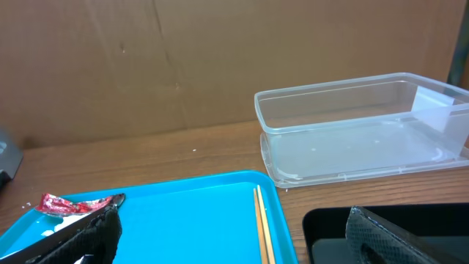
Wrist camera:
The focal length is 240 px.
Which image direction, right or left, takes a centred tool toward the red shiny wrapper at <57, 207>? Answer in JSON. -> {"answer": "left"}
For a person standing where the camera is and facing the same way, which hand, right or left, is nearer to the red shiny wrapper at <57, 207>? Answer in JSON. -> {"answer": "left"}
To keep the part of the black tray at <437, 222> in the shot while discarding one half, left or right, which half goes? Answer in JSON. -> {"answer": "left"}
